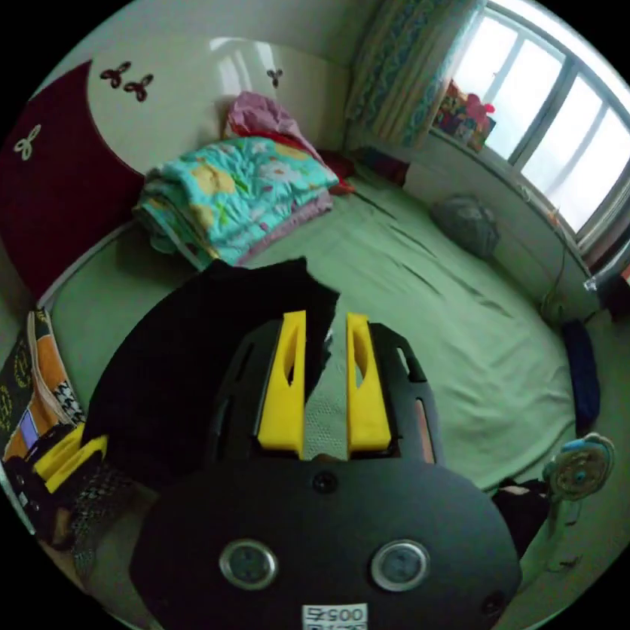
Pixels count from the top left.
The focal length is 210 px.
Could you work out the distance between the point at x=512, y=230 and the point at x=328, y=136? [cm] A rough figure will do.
Roughly 123 cm
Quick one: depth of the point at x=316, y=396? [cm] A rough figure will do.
Roughly 39 cm
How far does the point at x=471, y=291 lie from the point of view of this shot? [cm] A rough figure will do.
Roughly 74 cm
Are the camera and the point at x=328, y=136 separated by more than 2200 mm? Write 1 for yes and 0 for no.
0
